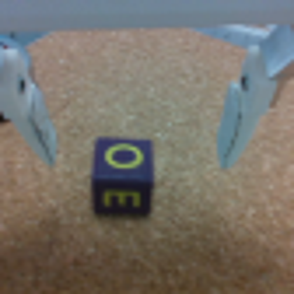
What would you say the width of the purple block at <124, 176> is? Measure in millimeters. 32
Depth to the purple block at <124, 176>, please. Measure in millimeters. 211
